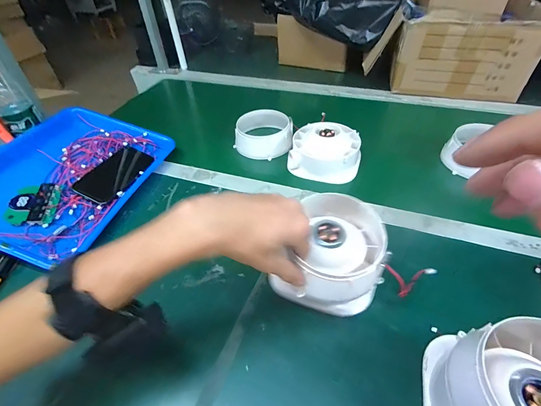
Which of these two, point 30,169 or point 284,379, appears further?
point 30,169

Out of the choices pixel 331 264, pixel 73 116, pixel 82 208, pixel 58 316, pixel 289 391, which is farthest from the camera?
pixel 73 116

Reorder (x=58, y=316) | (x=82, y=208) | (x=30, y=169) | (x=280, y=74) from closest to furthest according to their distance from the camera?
(x=58, y=316) < (x=82, y=208) < (x=30, y=169) < (x=280, y=74)

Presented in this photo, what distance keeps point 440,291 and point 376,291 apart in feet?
0.26

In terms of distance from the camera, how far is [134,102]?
0.90 meters

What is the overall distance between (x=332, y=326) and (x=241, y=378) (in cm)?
12.0

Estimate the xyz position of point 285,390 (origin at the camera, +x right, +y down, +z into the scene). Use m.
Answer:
(0.016, 0.198, 0.307)

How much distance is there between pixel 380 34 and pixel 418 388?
0.78m

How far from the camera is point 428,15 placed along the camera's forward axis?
2.057 ft

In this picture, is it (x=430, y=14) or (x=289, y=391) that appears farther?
(x=430, y=14)

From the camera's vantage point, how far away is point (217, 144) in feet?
3.66

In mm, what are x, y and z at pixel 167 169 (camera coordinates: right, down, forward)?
(-204, -66, 577)

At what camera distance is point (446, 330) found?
13.26 inches

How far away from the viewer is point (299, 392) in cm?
30.6

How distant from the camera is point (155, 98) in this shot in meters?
0.94

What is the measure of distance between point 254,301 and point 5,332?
242 mm

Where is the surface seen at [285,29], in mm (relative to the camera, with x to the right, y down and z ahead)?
(44, -507, 851)

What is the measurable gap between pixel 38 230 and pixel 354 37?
79.2cm

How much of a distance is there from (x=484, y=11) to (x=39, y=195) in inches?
41.40

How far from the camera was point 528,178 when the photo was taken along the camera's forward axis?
9.1 centimetres

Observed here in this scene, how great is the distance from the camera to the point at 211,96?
104.3 centimetres

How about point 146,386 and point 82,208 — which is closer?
point 146,386

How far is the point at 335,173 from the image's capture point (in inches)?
21.48
